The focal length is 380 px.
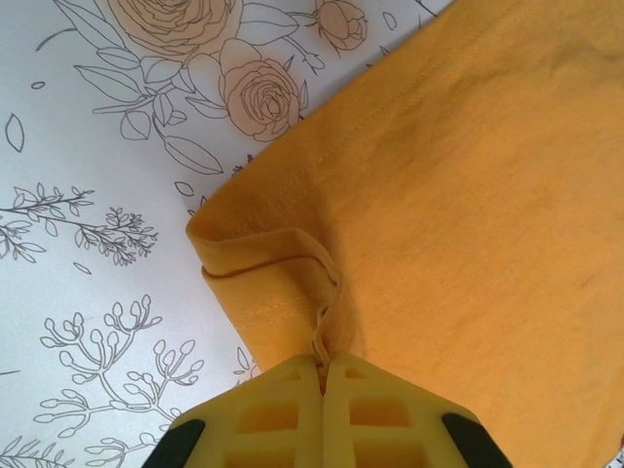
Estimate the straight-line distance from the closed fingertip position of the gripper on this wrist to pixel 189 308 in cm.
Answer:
6.3

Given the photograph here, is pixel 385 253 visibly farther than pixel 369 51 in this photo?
Yes

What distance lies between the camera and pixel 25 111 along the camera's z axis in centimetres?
10.5

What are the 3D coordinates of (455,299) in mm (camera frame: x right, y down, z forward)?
(69, 32, 186)

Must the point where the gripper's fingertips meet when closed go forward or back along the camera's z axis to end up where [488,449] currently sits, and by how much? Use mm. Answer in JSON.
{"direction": "back", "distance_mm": 39}

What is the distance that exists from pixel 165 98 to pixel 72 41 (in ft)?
0.090

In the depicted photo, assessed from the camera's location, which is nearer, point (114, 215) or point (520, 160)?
point (114, 215)

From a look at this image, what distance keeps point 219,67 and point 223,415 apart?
10.4 centimetres

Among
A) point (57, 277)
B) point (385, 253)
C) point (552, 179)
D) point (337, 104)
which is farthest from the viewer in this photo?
point (552, 179)

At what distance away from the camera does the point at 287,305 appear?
0.423 feet

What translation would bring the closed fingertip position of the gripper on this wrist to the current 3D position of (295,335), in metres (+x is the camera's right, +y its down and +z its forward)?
(-0.008, 0.000, 0.036)

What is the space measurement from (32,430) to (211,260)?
8.0 centimetres

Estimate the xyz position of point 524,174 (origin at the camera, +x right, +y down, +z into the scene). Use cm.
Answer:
(10.2, -3.0, 18.4)

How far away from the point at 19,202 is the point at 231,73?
7.4 cm

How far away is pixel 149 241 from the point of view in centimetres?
12.5

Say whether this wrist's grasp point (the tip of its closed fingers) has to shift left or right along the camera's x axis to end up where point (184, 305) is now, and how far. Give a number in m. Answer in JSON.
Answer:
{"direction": "left", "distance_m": 0.048}

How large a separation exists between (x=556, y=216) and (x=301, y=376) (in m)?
0.181

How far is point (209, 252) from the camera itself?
126 mm

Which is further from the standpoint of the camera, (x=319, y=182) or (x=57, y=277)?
(x=319, y=182)

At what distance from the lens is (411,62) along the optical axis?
14.8cm

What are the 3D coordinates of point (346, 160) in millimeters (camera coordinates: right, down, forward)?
(12, -29, 147)

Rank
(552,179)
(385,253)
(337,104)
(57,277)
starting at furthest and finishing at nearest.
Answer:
(552,179) > (385,253) > (337,104) > (57,277)

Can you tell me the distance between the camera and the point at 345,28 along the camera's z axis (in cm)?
13.5

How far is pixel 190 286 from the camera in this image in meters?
0.133

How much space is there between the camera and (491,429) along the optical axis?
21.8 centimetres

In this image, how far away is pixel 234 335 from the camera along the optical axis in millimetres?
144

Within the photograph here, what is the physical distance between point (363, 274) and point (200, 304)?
0.220 ft
